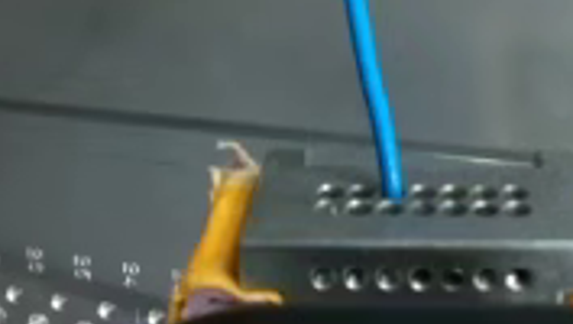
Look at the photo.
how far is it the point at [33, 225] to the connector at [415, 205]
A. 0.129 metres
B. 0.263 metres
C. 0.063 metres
B
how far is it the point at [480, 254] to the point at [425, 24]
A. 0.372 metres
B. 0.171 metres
B
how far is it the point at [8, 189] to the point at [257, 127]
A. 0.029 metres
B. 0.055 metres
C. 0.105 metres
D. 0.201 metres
C
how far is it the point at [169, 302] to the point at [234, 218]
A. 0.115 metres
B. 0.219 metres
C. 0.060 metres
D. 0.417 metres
B
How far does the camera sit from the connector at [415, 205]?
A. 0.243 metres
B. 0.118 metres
B
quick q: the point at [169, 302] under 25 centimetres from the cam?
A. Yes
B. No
B
